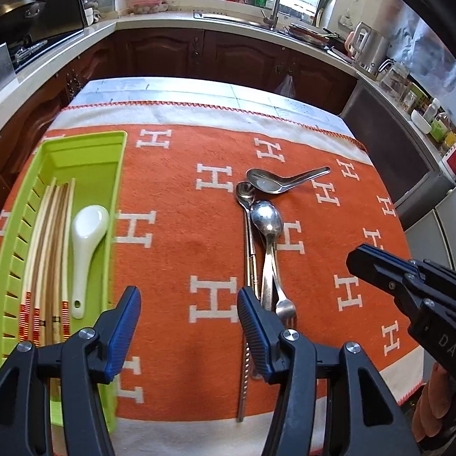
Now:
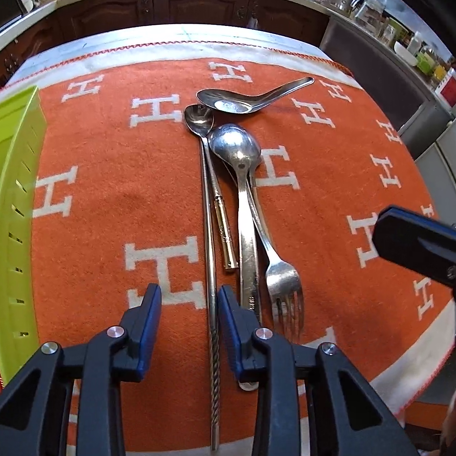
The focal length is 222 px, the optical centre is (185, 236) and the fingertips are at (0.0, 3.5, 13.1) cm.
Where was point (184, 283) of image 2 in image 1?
[226, 305]
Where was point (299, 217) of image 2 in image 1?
[301, 273]
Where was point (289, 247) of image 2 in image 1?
[292, 292]
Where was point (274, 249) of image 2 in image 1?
[282, 292]
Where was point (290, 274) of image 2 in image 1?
[291, 307]
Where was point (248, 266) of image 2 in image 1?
[266, 299]
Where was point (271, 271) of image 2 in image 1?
[279, 304]
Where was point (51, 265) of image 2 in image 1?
[133, 280]
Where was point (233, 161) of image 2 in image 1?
[265, 231]
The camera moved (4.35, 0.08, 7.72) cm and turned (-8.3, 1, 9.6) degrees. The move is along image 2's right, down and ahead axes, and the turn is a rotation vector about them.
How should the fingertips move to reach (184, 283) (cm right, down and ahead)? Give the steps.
Same point in image 1: (226, 305)
Lens distortion: small
Without the rotation = (226, 305) rotated by (8.3, -1, -9.6) degrees = (229, 264)
Parallax in x = 229 - 184 = 45 px
Pixels from centre = 229 - 185 = 44 px
Depth = (focal length · move right - pixels from centre · move ahead) / parallax = (222 · 4.35 - 44 · 7.72) / 45 = (965.7 - 339.68) / 45 = 626.02 / 45 = 13.9 cm
Right of the camera = (x - centre x) · depth / focal length = (184 - 185) · 13.9 / 222 = -0.1 cm
Down from the camera = (y - centre y) · depth / focal length = (283 - 236) · 13.9 / 222 = 2.9 cm
From the fingertips = (right, down, depth) - fingertips = (-0.1, 2.9, 13.9) - (0.0, 3.5, 13.1) = (-0.1, -0.6, 0.8) cm
Would the fingertips close on that exact spot? maybe
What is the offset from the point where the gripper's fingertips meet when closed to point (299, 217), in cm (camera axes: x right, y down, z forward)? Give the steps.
Same point in image 1: (301, 273)
Lens distortion: too large to triangulate
Estimated depth ≈ 14.6 cm
Right of the camera ≈ 8.2 cm
Down from the camera ≈ -1.3 cm
From the fingertips = (right, down, depth) - fingertips = (8.2, -1.3, 14.6) - (0.0, 3.5, 13.1) = (8.2, -4.8, 1.5) cm
Would the fingertips close on that exact spot? no
